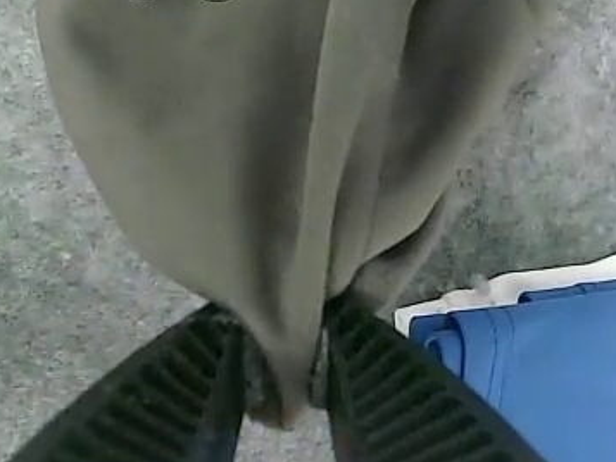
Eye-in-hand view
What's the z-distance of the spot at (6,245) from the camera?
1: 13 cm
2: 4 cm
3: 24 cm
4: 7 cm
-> 3: 24 cm
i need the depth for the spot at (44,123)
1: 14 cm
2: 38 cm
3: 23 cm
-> 3: 23 cm
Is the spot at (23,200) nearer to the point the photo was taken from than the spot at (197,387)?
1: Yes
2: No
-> 2: No
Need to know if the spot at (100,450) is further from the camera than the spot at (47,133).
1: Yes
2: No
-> 2: No
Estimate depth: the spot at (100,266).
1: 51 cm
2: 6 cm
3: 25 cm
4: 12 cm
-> 3: 25 cm
